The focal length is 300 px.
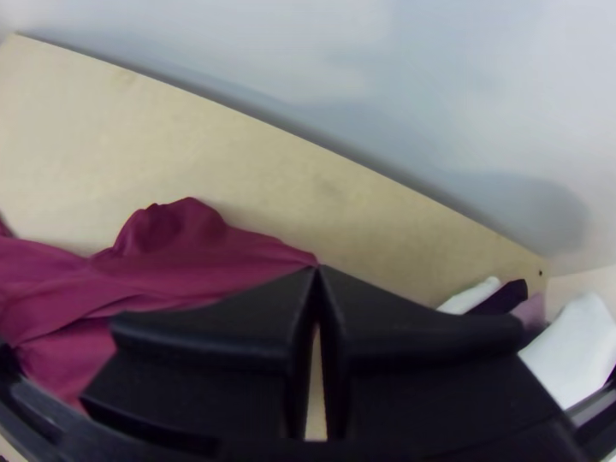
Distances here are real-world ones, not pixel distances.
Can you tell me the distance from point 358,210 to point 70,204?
1.059 feet

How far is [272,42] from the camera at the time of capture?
0.250 meters

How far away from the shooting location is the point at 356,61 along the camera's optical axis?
239mm

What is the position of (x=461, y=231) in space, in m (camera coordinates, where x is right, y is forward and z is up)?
(0.166, 0.290, -0.004)

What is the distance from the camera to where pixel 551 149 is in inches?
8.74

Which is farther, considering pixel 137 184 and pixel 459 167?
pixel 459 167

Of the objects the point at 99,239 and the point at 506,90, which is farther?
the point at 99,239

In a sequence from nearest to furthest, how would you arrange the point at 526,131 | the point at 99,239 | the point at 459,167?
the point at 526,131 → the point at 99,239 → the point at 459,167

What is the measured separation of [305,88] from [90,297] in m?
0.320

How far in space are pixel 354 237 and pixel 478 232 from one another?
0.483ft

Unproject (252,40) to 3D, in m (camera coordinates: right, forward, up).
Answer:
(-0.060, 0.255, 0.195)

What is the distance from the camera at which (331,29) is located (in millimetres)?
213

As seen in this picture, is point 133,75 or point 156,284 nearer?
point 156,284

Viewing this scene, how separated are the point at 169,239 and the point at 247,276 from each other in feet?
0.271

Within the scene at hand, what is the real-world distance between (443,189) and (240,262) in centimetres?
29.2

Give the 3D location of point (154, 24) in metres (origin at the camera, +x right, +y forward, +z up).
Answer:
(-0.198, 0.262, 0.249)

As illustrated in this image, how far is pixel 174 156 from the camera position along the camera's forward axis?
0.278 metres

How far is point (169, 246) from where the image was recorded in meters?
0.253

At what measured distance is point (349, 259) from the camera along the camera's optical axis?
273 mm

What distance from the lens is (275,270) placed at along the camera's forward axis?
0.829ft

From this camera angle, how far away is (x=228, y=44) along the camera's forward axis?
0.269 m

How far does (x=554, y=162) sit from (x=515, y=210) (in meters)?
0.127

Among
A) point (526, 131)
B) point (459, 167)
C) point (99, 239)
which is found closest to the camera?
point (526, 131)
